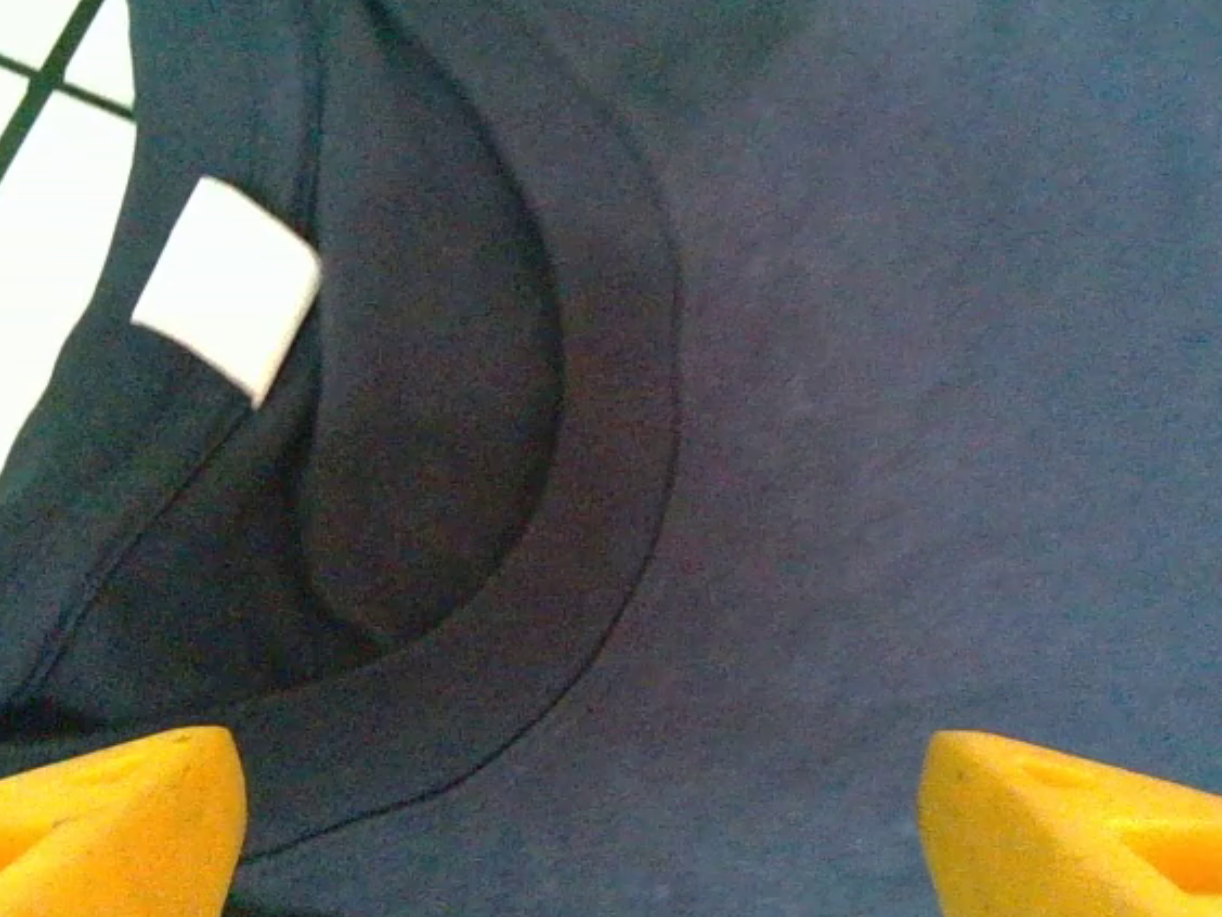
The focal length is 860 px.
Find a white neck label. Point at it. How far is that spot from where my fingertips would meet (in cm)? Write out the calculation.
Where the fingertips would meet: at (580, 772), depth ≈ 9.4 cm
White neck label: at (226, 315), depth ≈ 14.3 cm
Ahead = object depth - fingertip depth = 14.3 - 9.4 = 4.9 cm
Right of the fingertips ≈ -5.9 cm
Down from the fingertips ≈ -5.8 cm
Straight-line distance = sqrt(ahead^2 + right^2 + down^2) = sqrt(4.9^2 + (-5.9)^2 + (-5.8)^2) = 9.6 cm
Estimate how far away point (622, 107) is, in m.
0.169
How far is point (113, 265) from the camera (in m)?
0.141
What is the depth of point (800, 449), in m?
0.165
